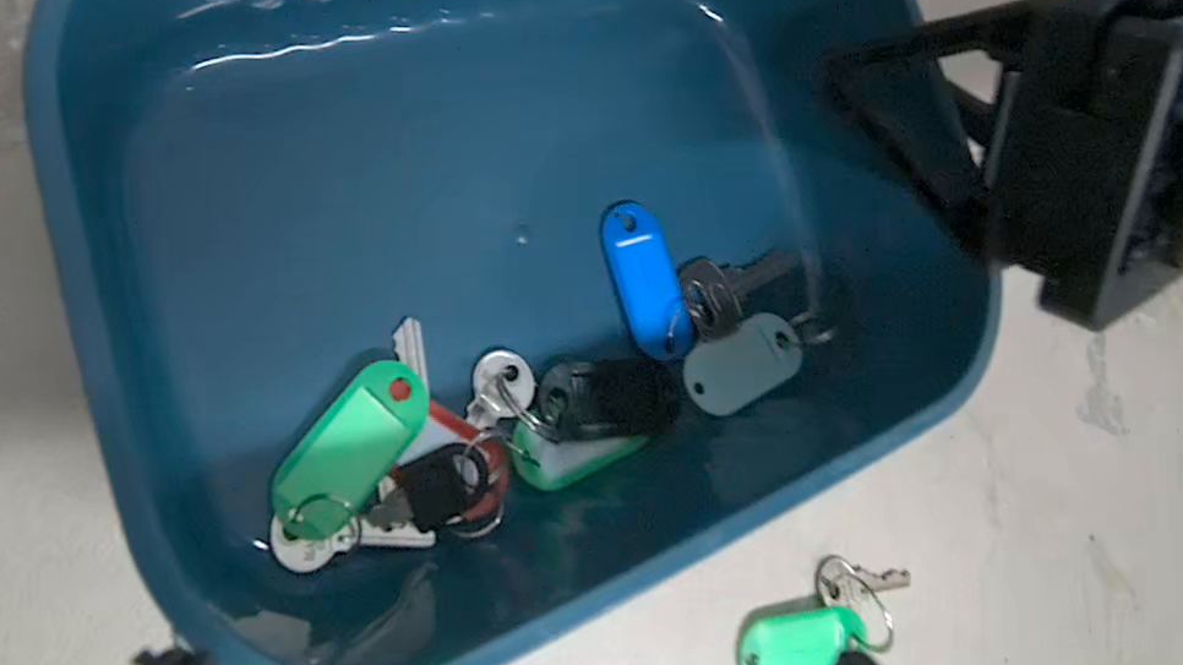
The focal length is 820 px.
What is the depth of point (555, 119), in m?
0.265
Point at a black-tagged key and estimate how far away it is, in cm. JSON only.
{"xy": [595, 397], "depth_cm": 24.2}
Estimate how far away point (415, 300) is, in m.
0.234
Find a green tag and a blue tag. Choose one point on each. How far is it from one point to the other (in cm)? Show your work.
Green tag: at (791, 648), depth ≈ 25.9 cm
Blue tag: at (644, 274), depth ≈ 26.0 cm
Gap across the image ≈ 12.0 cm
Depth gap = 26.0 - 25.9 = 0.1 cm
Total distance = √(gap across the image² + depth gap²) = √(12.0² + 0.1²) = 12.0 cm
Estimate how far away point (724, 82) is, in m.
0.299
